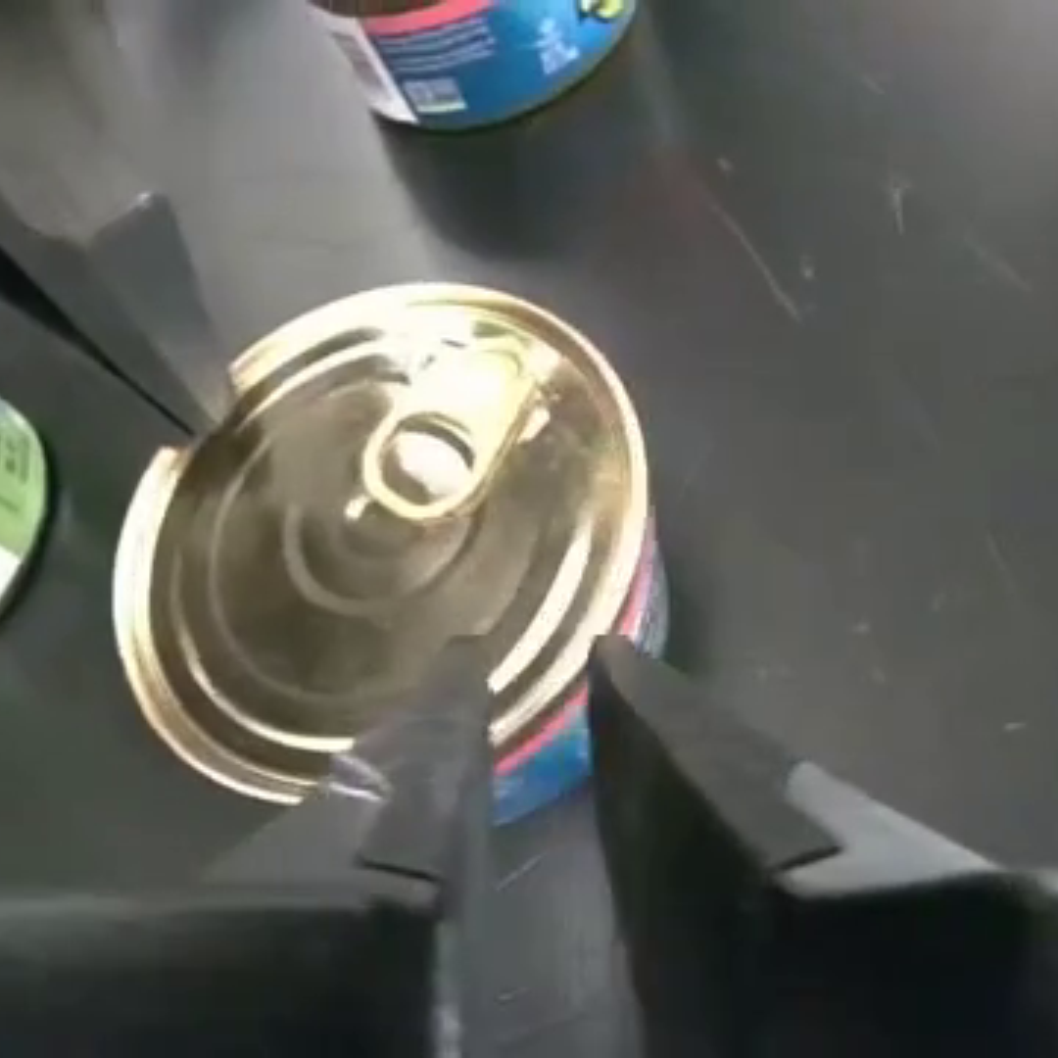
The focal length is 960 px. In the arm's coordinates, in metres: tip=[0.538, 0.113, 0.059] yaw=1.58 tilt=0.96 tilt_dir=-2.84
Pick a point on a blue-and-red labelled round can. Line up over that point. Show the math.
Blue-and-red labelled round can: pixel (459, 63)
Where the gripper would land: (657, 806)
Offset right in the image ≈ -0.023 m
Offset up in the image ≈ 0.167 m
Image right, in the arm's axes = (cos(yaw), sin(yaw)) = (cos(1.58), sin(1.58)) = (-0.009, 1.000)
Image up, in the arm's axes = (-sin(yaw), cos(yaw)) = (-1.000, -0.009)
Move = offset right * image right + offset up * image up = -0.023 * (-0.009, 1.000) + 0.167 * (-1.000, -0.009) = (-0.167, -0.025) m
Goal = tip + move = (0.538, 0.113) + (-0.167, -0.025) = (0.371, 0.088) m
Length of the move = sqrt((-0.167)^2 + (-0.025)^2) = 0.169 m
Lined up before moving (within 0.02 m)? 0.169 >= 0.02, so no
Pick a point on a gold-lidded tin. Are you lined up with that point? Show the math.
Gold-lidded tin: pixel (401, 512)
Where the gripper would land: (657, 806)
Offset right in the image ≈ -0.027 m
Offset up in the image ≈ 0.035 m
Image right, in the arm's axes = (cos(yaw), sin(yaw)) = (cos(1.58), sin(1.58)) = (-0.009, 1.000)
Image up, in the arm's axes = (-sin(yaw), cos(yaw)) = (-1.000, -0.009)
Move = offset right * image right + offset up * image up = -0.027 * (-0.009, 1.000) + 0.035 * (-1.000, -0.009) = (-0.035, -0.027) m
Goal = tip + move = (0.538, 0.113) + (-0.035, -0.027) = (0.503, 0.086) m
Length of the move = sqrt((-0.035)^2 + (-0.027)^2) = 0.044 m
Lined up (within 0.02 m)? 0.044 >= 0.02, so no
